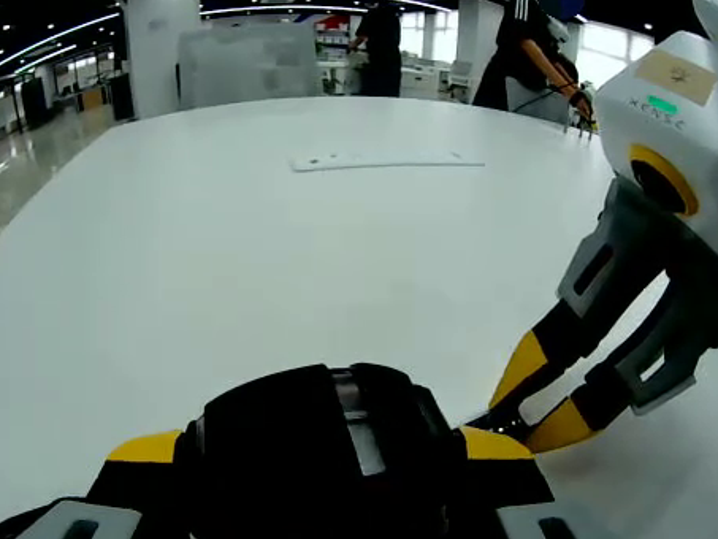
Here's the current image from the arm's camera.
range pixel 452,49 to the black tape measure case seen at 325,504 (m) = 6.82
the black tape measure case seen at 325,504/pixel 230,21 farther from lens = pixel 230,21
pixel 496,151 distance from lens (m) = 0.60
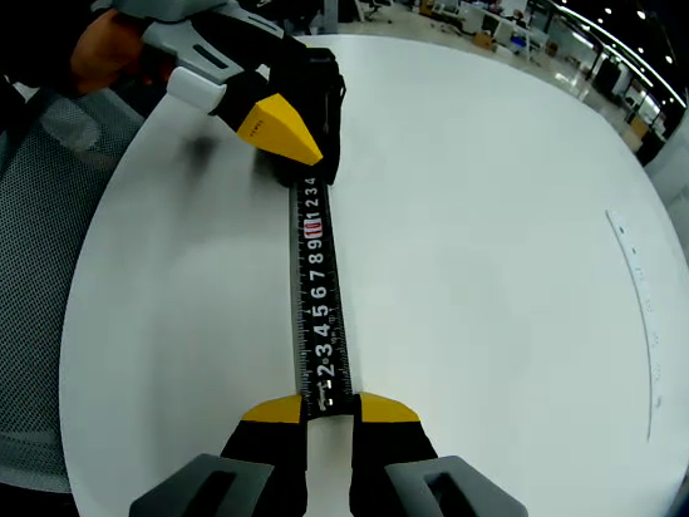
range pixel 149,407 to pixel 237,244 (m) = 0.12
pixel 128,126/pixel 210,374 farther from lens = pixel 128,126
pixel 149,407 distance from lens (m) = 0.11
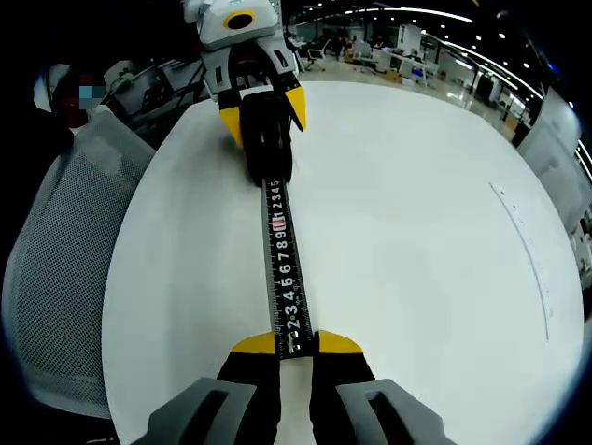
range pixel 360,95 to the blade seen at 282,264 (m) = 0.38
the blade seen at 282,264/pixel 384,113 farther from lens = pixel 384,113
pixel 360,95 distance from lens (m) = 0.34
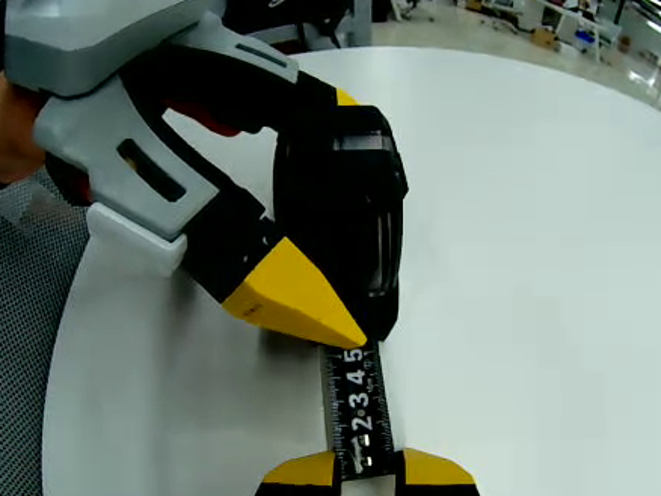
range pixel 528,460 to the case seen at 344,204 (m) = 0.13
pixel 476,45/pixel 201,189 farther from lens = pixel 476,45
the case seen at 344,204 distance from lens (m) = 0.10
